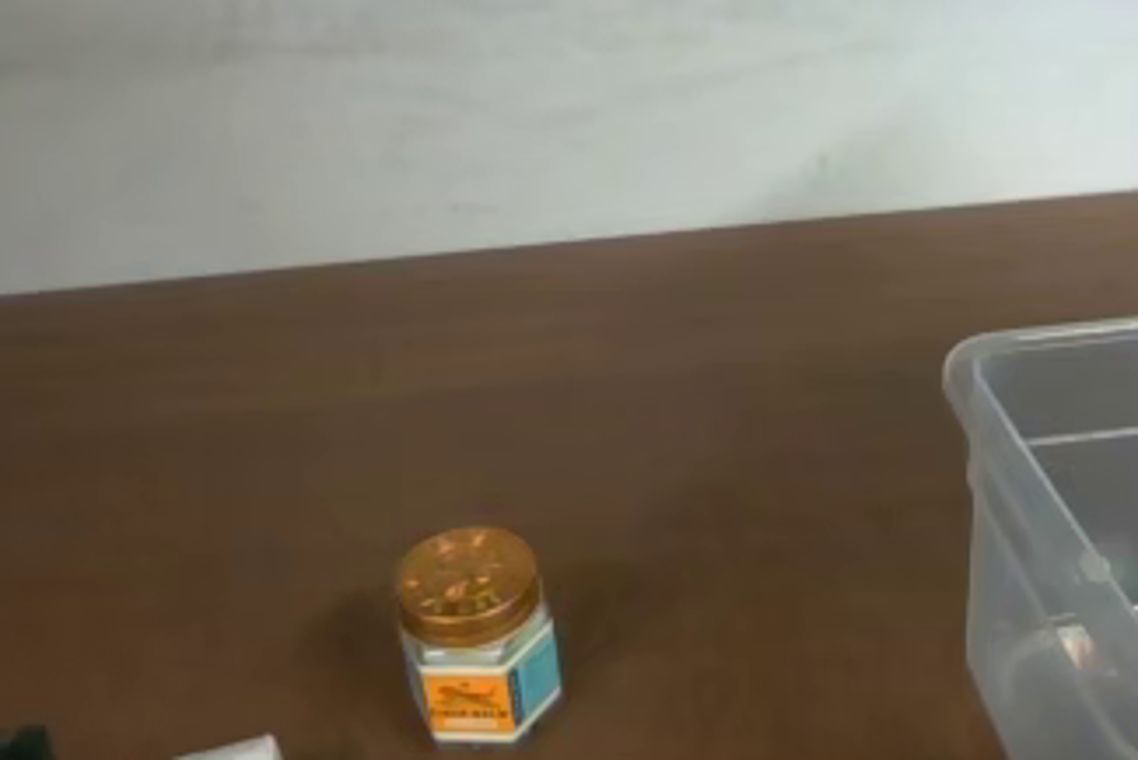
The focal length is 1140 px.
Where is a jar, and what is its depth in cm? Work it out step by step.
Position in the image: (467, 579)
Endpoints: (458, 529), (497, 743)
Size in pixels = sqrt((497 - 458)**2 + (743 - 529)**2) = 218 px
Real size ~ 5.9 cm
Depth = focal length * real size / size in pixels = 1140 * 5.9 / 218 = 30.9 cm
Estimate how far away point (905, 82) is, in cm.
59.7
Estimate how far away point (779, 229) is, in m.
0.618
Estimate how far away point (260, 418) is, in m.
0.481
